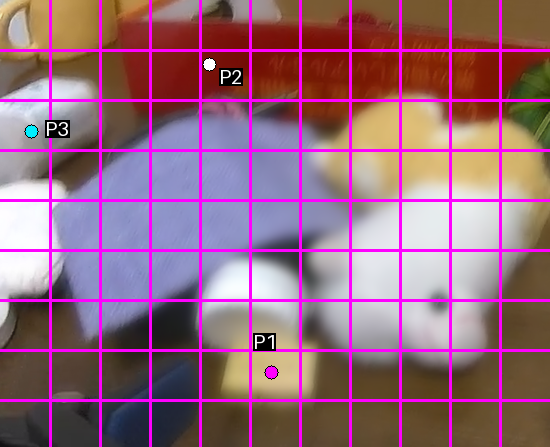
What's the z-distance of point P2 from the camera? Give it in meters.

Looks like 0.374 m.

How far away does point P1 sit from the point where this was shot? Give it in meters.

I'd estimate 0.201 m.

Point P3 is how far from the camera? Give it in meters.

Roughly 0.336 m from the viewpoint.

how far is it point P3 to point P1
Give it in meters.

Close to 0.222 m.

